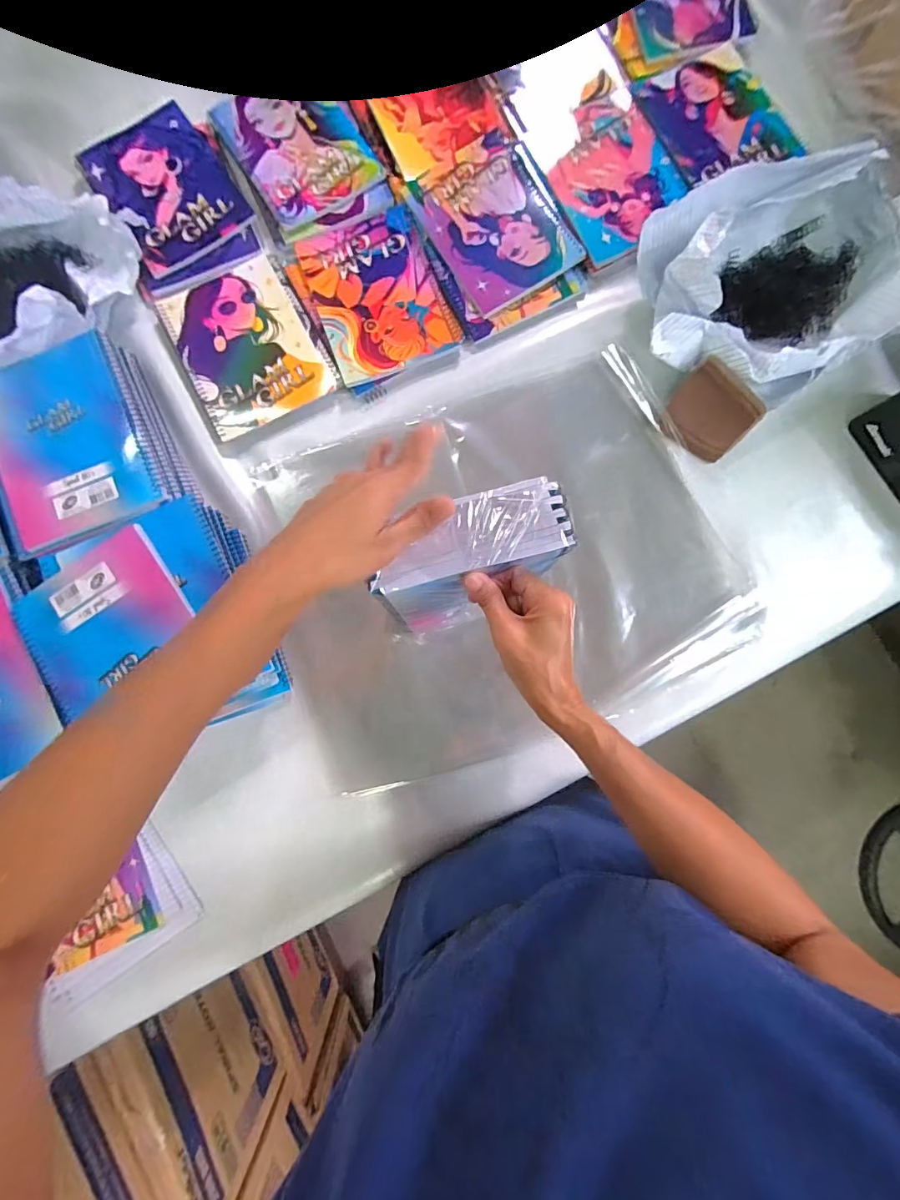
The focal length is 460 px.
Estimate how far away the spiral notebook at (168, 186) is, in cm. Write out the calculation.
Opposite edges: (130, 126), (212, 270)
Actual size: about 20.7 cm
Apparent size = sqrt((212 - 130)^2 + (270 - 126)^2) = 166 px
Distance = focal length * actual size / apparent size = 460 * 20.7 / 166 = 57.4 cm
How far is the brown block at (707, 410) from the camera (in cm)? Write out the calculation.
Opposite edges: (676, 442), (741, 378)
Actual size: about 10.5 cm
Apparent size = sqrt((741 - 676)^2 + (442 - 378)^2) = 91 px
Distance = focal length * actual size / apparent size = 460 * 10.5 / 91 = 53.1 cm
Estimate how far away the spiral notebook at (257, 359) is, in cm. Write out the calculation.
Opposite edges: (212, 275), (281, 418)
Actual size: about 19.0 cm
Apparent size = sqrt((281 - 212)^2 + (418 - 275)^2) = 159 px
Distance = focal length * actual size / apparent size = 460 * 19.0 / 159 = 55.0 cm
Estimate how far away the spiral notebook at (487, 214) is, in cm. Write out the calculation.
Opposite edges: (465, 149), (551, 282)
Actual size: about 19.5 cm
Apparent size = sqrt((551 - 465)^2 + (282 - 149)^2) = 158 px
Distance = focal length * actual size / apparent size = 460 * 19.5 / 158 = 56.8 cm
